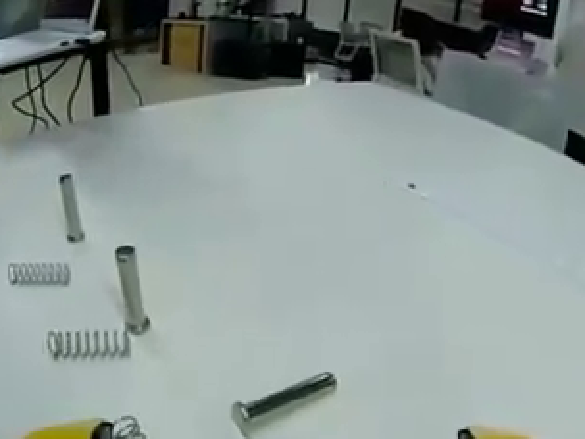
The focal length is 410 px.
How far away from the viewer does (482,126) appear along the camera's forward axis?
35.01 inches

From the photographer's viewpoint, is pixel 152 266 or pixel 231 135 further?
pixel 231 135

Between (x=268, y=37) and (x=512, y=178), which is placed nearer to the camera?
(x=512, y=178)

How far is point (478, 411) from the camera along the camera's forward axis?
0.208m

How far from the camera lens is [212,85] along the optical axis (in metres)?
4.408

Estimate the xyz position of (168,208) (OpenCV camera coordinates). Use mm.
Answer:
(-118, -11, 377)

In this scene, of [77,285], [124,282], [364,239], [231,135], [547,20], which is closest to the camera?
[124,282]

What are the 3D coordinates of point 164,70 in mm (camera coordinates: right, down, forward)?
(-1686, -2029, 5021)

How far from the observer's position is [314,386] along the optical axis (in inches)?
8.17

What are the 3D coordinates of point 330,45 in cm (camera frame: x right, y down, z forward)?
(56.4, -256.9, 559.5)

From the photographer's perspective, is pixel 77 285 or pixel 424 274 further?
pixel 424 274

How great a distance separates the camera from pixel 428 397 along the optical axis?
21.6 cm

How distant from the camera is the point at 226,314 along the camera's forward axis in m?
0.262

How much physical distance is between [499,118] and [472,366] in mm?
1076

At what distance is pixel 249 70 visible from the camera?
16.617 ft

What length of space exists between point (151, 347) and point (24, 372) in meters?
0.084

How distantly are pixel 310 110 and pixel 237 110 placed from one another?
0.141m

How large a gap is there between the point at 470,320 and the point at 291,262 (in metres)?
0.148

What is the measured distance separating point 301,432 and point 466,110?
3.799ft

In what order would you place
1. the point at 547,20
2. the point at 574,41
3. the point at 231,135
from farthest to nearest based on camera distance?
the point at 547,20 → the point at 574,41 → the point at 231,135

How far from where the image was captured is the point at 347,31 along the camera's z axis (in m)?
5.455

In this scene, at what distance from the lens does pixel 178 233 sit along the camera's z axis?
341 millimetres

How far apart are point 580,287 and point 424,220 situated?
185 millimetres
